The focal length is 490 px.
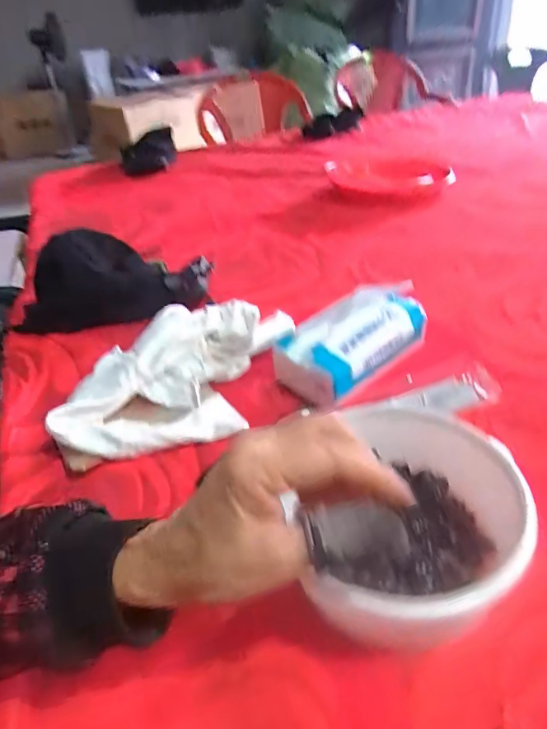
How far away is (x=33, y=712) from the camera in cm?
29.8

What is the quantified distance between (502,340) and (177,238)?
69.4 centimetres

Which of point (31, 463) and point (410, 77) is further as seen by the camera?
point (410, 77)

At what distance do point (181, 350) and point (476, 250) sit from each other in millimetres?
537

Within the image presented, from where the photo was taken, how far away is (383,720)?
0.282 m

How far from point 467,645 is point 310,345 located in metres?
0.284

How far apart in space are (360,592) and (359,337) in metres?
0.284

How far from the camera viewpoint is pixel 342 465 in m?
0.222

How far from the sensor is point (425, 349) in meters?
0.563

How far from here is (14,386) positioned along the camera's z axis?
56.5cm

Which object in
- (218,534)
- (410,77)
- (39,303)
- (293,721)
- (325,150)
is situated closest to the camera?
(218,534)

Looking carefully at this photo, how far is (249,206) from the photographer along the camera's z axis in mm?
1057

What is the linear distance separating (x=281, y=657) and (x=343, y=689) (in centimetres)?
4.1

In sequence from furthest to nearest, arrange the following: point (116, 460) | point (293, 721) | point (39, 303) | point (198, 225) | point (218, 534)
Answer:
point (198, 225) > point (39, 303) > point (116, 460) > point (293, 721) > point (218, 534)

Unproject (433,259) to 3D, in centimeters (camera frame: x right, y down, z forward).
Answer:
(26.1, -17.1, 79.4)

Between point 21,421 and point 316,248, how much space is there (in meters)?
0.534

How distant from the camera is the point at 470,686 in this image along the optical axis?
0.945 ft

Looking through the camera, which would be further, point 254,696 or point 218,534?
point 254,696

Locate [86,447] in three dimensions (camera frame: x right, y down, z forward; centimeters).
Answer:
(-17.8, 7.9, 46.3)

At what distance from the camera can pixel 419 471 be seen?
1.297ft

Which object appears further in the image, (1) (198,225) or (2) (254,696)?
(1) (198,225)

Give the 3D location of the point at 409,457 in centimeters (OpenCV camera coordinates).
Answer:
(11.1, 7.6, 39.5)

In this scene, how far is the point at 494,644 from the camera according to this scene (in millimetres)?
303
